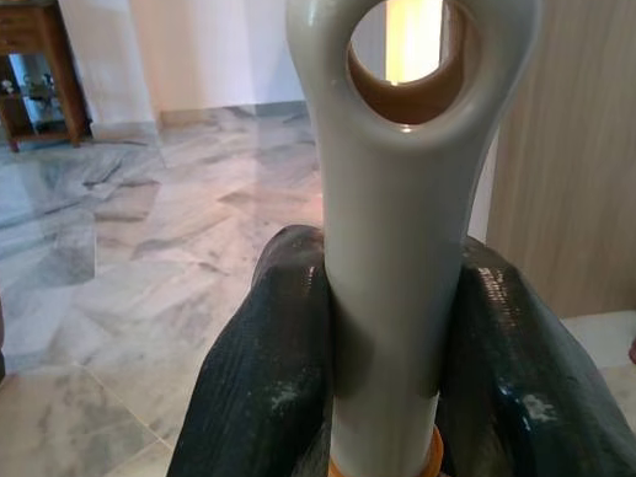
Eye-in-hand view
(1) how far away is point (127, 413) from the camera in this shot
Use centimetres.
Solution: 109.2cm
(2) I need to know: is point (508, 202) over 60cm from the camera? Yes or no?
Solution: yes
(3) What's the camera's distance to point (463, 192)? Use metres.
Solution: 0.066m
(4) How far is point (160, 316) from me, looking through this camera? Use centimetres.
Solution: 135.7cm
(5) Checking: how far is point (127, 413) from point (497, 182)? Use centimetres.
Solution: 92.0cm
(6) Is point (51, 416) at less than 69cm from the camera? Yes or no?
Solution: no
